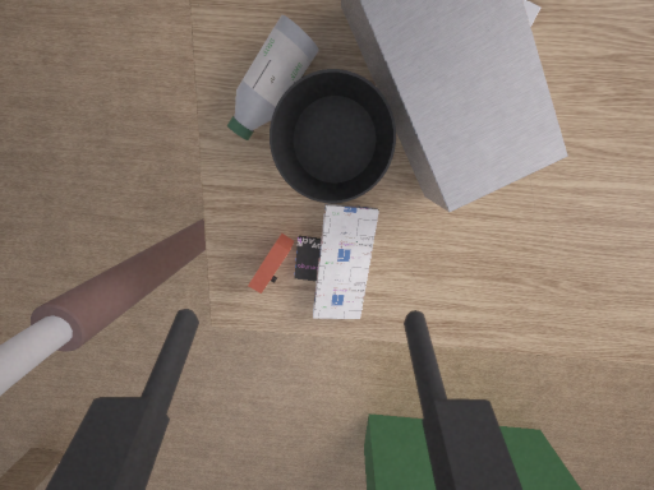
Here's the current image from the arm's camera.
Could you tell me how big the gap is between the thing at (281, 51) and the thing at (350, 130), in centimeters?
1.4 cm
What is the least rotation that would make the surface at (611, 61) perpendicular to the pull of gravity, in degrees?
0°
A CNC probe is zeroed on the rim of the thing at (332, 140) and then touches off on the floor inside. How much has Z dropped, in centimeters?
8.8 cm
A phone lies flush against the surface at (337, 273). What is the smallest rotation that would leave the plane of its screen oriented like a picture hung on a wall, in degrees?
79°
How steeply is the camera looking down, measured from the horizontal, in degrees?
71°
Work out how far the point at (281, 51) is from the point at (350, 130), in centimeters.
11.8 cm
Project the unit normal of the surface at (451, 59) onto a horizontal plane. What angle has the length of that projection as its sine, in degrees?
0°
